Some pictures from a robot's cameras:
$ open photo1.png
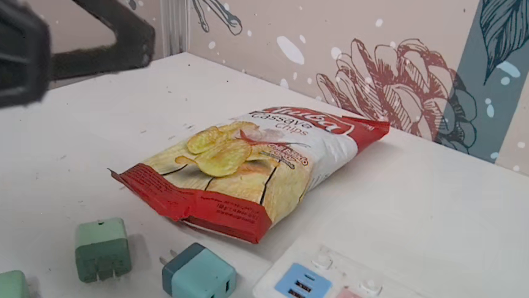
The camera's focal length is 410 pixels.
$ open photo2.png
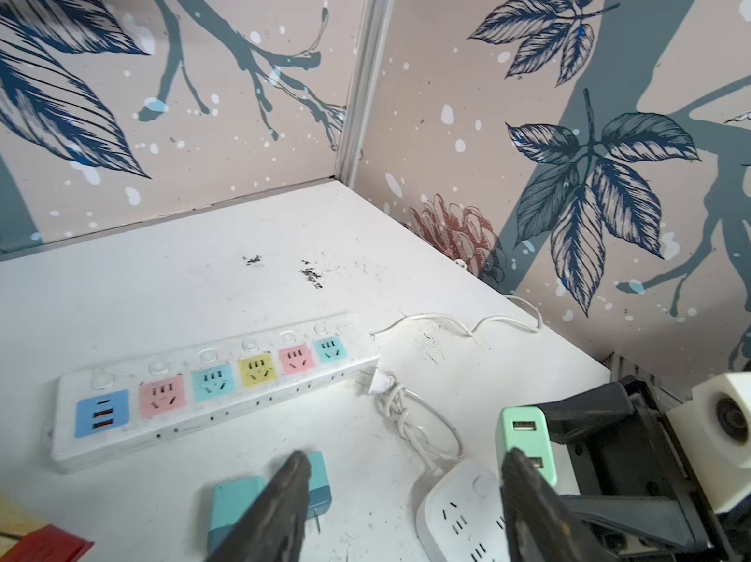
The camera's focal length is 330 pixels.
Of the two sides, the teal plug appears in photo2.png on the right.
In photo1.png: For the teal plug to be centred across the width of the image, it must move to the right.
